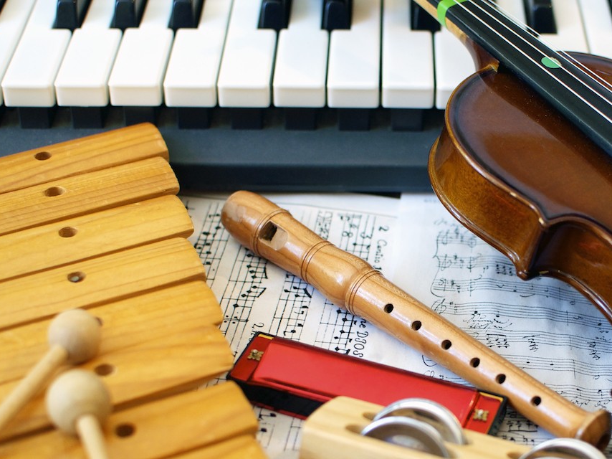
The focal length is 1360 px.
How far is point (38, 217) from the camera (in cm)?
51.5
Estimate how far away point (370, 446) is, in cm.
45.5
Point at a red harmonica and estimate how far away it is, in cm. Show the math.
Pixel: (348, 378)
Opposite edges: (235, 364), (505, 407)
Span in the image = √((505 - 235)² + (407 - 364)²) = 273 px
True span ≈ 10.2 cm
Distance from the camera = focal length × true span / span in the image = 1360 × 10.2 / 273 = 50.8 cm
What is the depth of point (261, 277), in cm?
55.9
